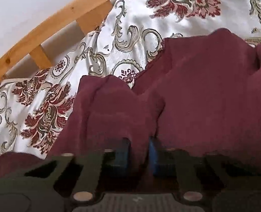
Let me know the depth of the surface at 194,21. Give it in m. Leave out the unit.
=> 0.267
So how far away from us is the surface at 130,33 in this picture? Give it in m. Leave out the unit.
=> 0.336
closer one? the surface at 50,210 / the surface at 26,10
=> surface at 50,210
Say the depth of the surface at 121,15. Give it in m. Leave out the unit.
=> 0.389
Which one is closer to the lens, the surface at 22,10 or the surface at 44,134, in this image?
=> surface at 44,134
